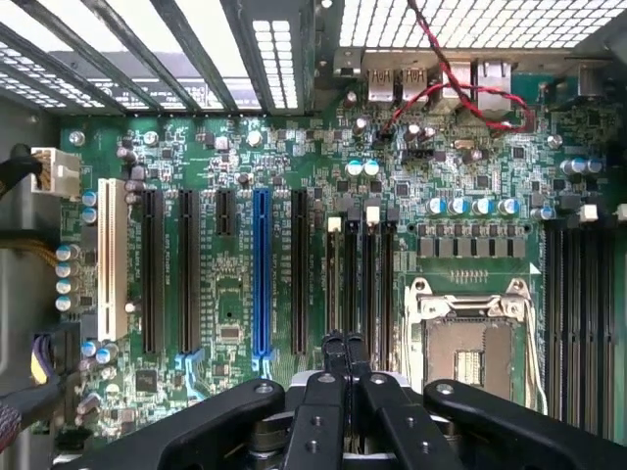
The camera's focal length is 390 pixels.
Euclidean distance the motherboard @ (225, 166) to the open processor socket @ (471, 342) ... 6.7 inches.
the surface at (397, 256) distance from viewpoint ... 8.6 inches.
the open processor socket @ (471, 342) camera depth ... 8.5 inches.
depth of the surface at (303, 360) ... 8.6 inches.
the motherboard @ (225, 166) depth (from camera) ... 8.5 inches.
